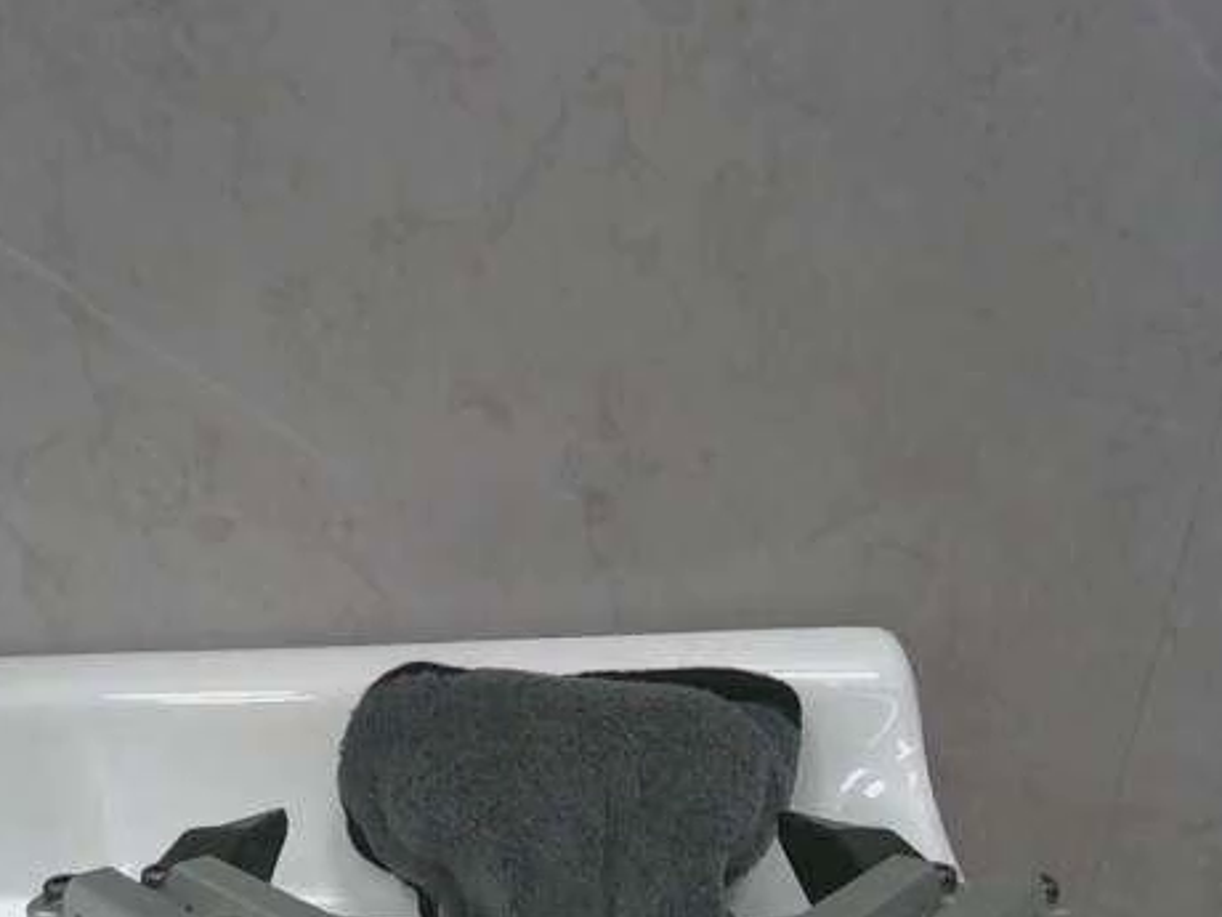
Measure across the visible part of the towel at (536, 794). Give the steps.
True size ≈ 10.4 cm
Edge pixels: (338, 791), (789, 799)
Size in pixels = √((789 − 338)² + (799 − 791)²) = 451 px
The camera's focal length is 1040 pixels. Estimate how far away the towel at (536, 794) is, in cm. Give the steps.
Distance = focal length × true size / size in pixels = 1040 × 10.4 / 451 = 24.0 cm
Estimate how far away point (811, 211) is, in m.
0.239
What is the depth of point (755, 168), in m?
0.235
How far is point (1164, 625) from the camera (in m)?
0.287
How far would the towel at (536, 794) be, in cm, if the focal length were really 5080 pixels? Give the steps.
Distance = focal length × true size / size in pixels = 5080 × 10.4 / 451 = 117.1 cm
